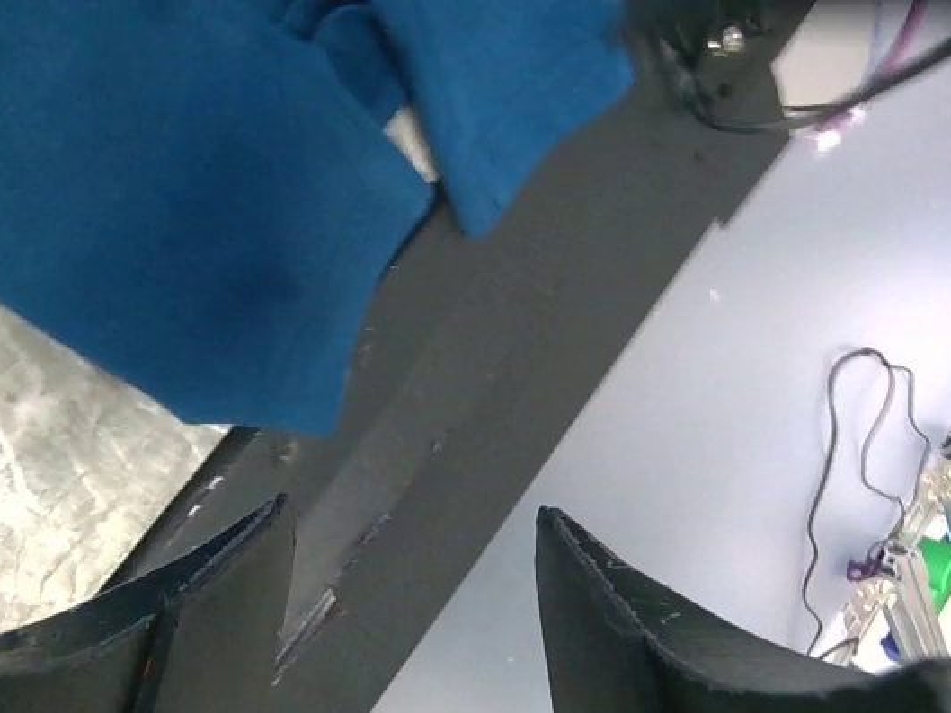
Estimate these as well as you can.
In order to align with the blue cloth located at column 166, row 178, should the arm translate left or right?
left

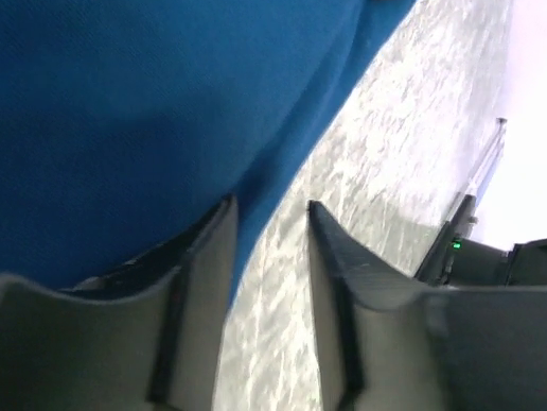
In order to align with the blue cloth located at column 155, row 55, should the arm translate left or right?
left

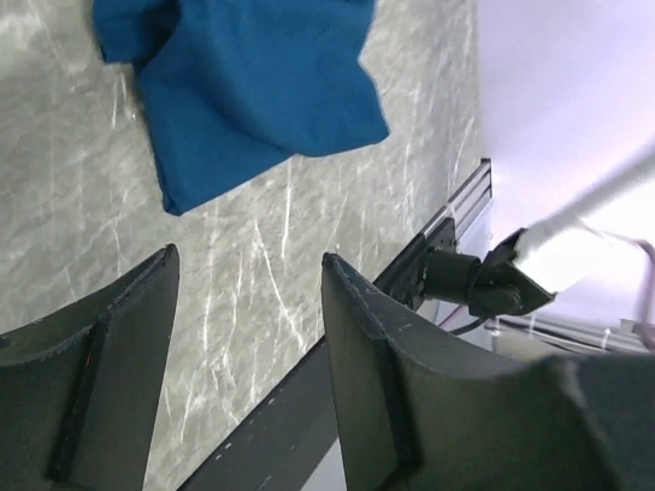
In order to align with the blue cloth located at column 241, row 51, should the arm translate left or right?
left

